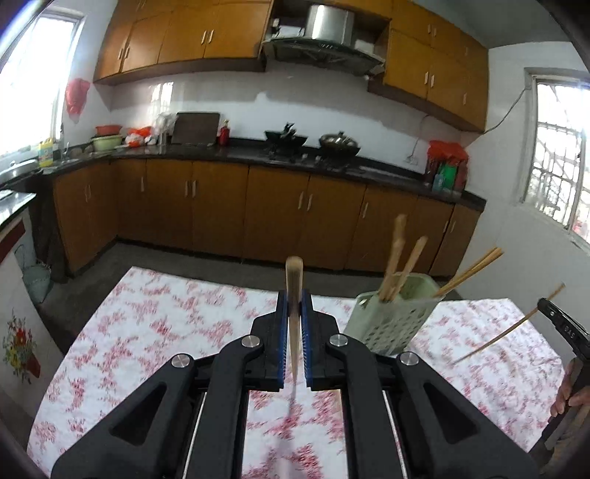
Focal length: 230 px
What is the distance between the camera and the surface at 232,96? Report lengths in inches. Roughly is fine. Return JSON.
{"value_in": 63}

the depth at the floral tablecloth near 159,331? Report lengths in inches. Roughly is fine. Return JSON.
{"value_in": 12}

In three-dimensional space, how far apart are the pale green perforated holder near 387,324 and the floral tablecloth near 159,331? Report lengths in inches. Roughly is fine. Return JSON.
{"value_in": 14}

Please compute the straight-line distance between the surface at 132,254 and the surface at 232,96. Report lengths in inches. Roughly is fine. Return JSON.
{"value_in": 60}

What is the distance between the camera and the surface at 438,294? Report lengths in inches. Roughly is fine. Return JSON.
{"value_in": 11}

